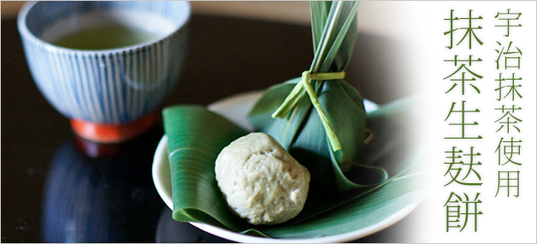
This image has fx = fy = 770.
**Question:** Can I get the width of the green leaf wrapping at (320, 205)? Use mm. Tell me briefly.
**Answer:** Around 68 millimeters across.

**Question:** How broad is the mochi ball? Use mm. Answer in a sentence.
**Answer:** That'd be about 42 millimeters.

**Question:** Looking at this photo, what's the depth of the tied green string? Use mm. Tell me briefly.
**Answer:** Approximately 339 millimeters.

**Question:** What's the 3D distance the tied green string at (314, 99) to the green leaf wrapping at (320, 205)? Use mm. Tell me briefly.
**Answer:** Looks like 49 millimeters.

